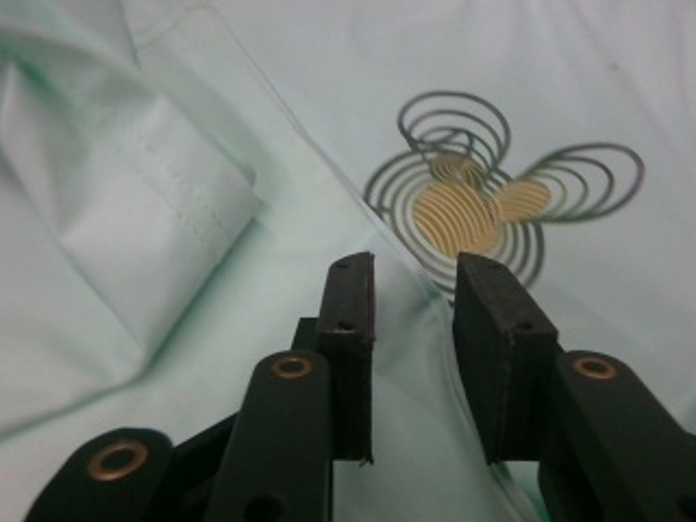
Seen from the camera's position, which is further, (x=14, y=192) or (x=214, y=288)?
(x=14, y=192)

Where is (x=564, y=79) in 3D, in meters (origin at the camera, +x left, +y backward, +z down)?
(-0.068, -0.145, -0.057)

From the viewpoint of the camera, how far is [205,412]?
9.3 cm

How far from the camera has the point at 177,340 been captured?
0.325 ft

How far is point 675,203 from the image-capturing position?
12.7 centimetres

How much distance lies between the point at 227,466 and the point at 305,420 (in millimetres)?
11

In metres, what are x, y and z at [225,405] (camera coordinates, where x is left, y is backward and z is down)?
(0.024, -0.094, 0.028)

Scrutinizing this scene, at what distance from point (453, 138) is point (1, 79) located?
13.2 centimetres

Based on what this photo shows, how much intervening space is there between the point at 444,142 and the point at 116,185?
0.290ft

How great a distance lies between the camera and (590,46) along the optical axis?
0.150 meters

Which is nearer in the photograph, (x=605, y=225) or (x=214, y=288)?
(x=214, y=288)

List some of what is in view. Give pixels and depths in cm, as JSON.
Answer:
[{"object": "folded hem", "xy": [172, 218], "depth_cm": 10.2}, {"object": "swirly drawing", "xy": [479, 201], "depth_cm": 13.0}]

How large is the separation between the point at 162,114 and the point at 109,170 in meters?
0.020

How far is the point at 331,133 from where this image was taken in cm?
14.1

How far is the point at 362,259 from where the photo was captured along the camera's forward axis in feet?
0.314

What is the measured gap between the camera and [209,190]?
0.349ft

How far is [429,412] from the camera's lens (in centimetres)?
11.0

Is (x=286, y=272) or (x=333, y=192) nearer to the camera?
(x=286, y=272)
